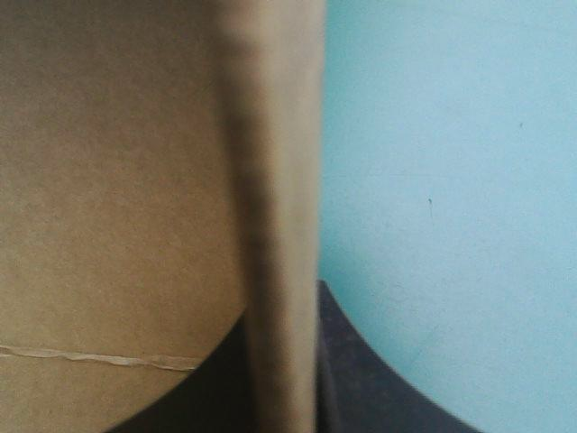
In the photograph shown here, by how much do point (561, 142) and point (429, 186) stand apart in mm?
99

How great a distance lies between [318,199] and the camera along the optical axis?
340mm

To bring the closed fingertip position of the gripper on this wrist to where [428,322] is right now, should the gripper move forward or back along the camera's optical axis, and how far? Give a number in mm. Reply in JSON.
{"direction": "forward", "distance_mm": 179}

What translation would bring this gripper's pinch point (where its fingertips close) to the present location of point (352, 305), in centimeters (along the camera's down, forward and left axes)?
(4.5, 19.1, -4.5)

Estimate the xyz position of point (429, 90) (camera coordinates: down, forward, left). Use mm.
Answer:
(-84, 356, -113)

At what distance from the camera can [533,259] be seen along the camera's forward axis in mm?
304

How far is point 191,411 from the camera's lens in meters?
0.063

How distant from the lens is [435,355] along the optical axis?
0.966 feet

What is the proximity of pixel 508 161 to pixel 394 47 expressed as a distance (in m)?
0.131

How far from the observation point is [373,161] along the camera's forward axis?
0.345 metres

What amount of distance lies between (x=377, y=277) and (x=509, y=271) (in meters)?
0.088

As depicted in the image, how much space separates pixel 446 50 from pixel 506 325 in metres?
0.215

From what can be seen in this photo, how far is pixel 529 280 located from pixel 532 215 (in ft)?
0.152

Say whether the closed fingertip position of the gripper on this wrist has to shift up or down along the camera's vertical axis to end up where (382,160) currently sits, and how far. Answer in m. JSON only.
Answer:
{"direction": "up", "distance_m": 0.060}

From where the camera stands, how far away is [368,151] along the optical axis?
1.143ft

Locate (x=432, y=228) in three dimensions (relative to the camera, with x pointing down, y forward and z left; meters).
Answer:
(0.024, 0.321, -0.104)

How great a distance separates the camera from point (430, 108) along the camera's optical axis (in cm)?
35.1

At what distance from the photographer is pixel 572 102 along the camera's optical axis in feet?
1.098

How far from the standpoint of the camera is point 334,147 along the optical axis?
354mm

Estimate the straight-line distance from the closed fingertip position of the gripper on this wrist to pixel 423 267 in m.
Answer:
0.214

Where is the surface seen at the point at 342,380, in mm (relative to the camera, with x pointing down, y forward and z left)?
(30, 74, -9)

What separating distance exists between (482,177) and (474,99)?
6.4 centimetres

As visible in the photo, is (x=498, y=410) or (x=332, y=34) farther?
(x=332, y=34)
